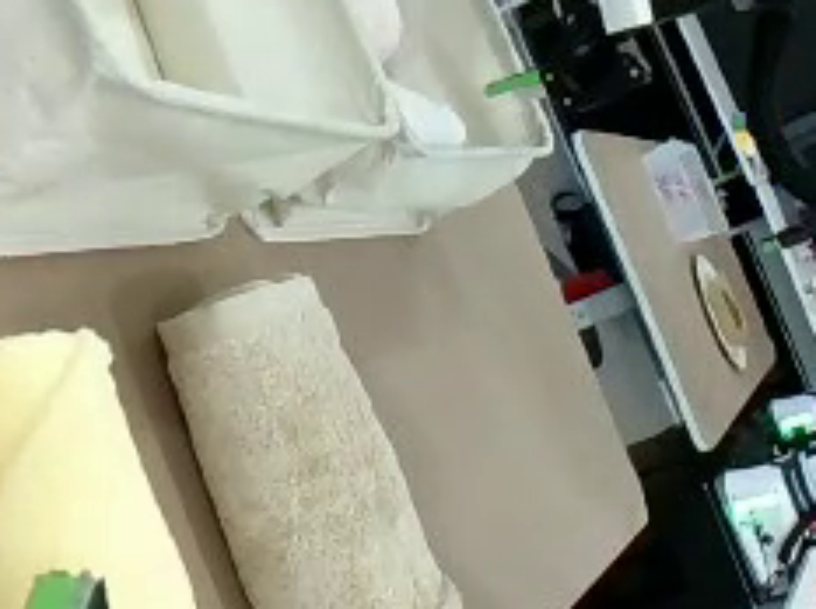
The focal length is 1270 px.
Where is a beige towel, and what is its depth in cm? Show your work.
Position in the image: (313, 491)
Edge pixels: (226, 537), (396, 462)
Size in pixels = √((396 - 226)² + (537 - 462)²) = 186 px
Actual size ≈ 8.8 cm
Distance = focal length × actual size / size in pixels = 1270 × 8.8 / 186 = 60.1 cm
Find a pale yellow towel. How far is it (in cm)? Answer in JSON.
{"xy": [78, 477], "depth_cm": 42.3}
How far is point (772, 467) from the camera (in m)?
2.25
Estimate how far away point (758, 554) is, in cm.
213.7
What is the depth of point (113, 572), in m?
0.42
